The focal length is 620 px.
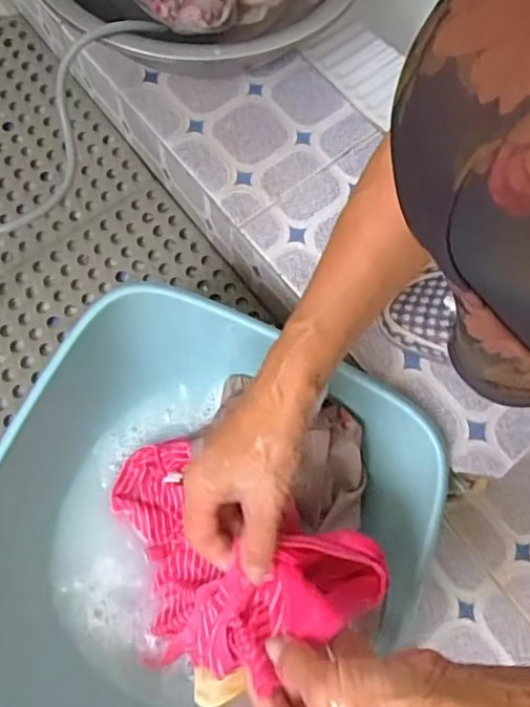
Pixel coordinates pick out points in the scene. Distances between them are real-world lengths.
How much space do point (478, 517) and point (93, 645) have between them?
0.355 m

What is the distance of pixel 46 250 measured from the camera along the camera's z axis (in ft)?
2.144

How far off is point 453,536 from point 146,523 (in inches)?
11.06

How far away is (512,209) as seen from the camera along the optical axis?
0.146 metres

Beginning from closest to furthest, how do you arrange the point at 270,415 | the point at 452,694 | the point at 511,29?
the point at 511,29, the point at 452,694, the point at 270,415

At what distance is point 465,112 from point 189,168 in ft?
1.483

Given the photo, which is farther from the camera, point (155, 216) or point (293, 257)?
point (155, 216)

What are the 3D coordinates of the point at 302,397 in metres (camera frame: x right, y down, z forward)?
(0.023, 0.025, 0.387)

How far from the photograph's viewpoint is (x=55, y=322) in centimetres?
63.4

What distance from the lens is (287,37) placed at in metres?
0.494

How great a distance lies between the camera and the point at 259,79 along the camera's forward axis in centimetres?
59.9

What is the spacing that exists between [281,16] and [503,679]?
55.5cm

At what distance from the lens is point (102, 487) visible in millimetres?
588

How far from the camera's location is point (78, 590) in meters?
0.559

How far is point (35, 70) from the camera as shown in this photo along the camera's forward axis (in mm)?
705

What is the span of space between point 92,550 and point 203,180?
0.344 meters

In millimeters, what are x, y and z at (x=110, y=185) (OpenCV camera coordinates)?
(-173, -190, 673)

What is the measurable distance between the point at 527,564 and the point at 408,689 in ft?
1.013

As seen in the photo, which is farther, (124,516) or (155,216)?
(155,216)

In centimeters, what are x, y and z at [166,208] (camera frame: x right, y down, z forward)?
(-10.9, -16.2, 66.6)

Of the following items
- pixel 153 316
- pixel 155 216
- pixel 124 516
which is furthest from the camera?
pixel 155 216

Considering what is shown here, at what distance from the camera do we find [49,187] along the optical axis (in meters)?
0.670
